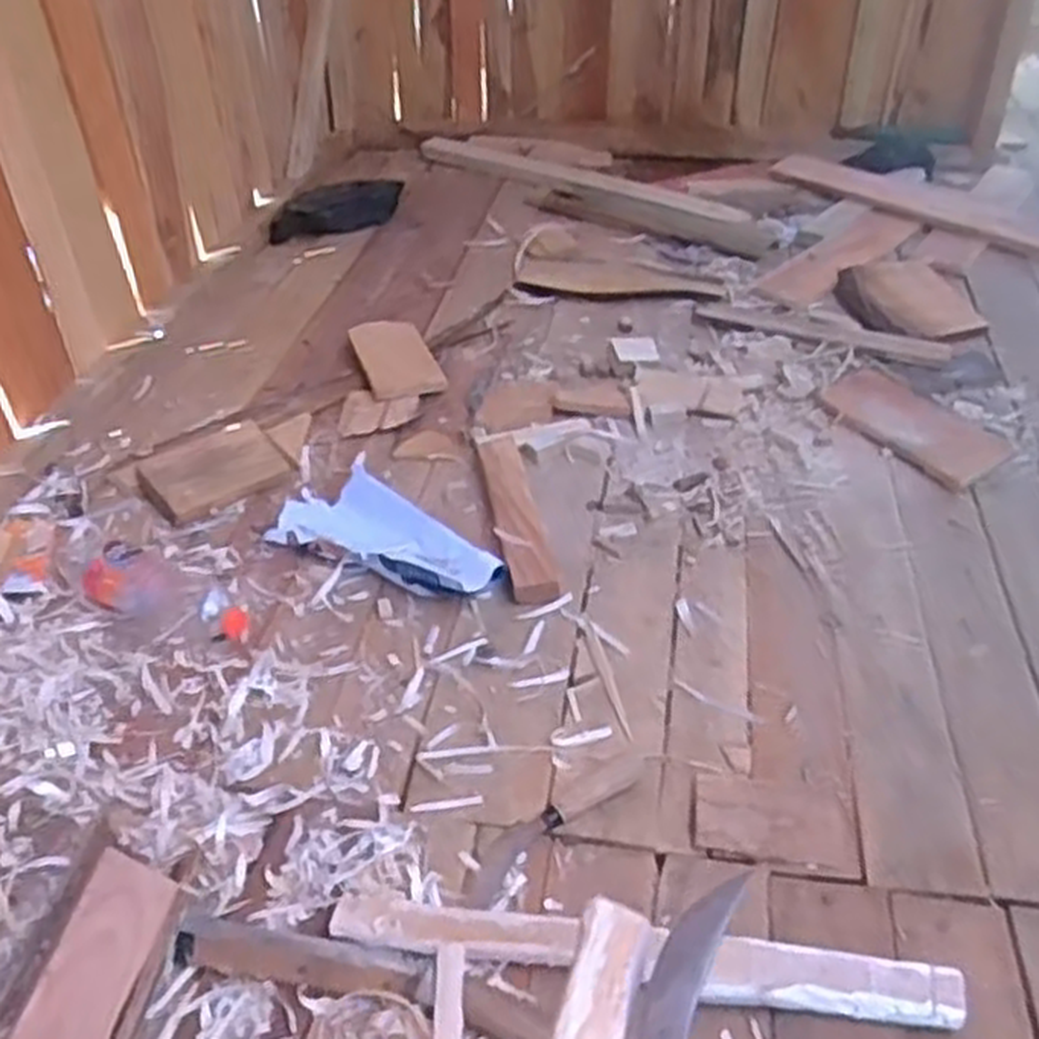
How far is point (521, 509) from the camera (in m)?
1.161
